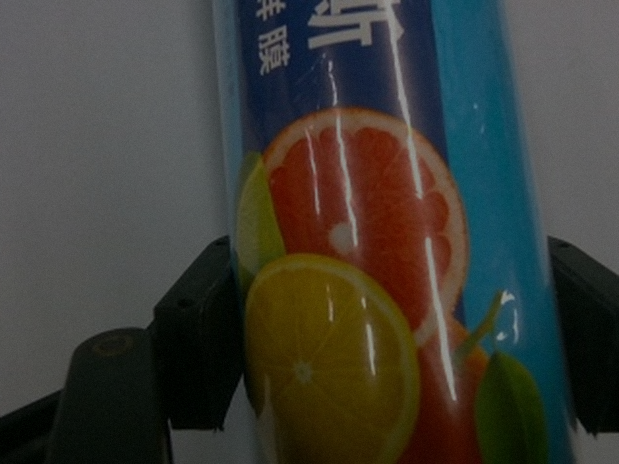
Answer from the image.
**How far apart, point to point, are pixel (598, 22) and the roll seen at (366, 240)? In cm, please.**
14.8

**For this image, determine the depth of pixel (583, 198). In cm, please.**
13.1

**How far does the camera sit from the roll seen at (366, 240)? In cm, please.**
5.7

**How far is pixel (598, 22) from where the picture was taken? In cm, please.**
14.0

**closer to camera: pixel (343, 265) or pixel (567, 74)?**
pixel (343, 265)

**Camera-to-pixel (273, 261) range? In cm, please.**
5.9

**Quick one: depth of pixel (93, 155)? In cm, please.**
12.0

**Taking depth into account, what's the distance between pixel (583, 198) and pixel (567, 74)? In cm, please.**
4.4

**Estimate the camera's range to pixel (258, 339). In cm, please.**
6.1

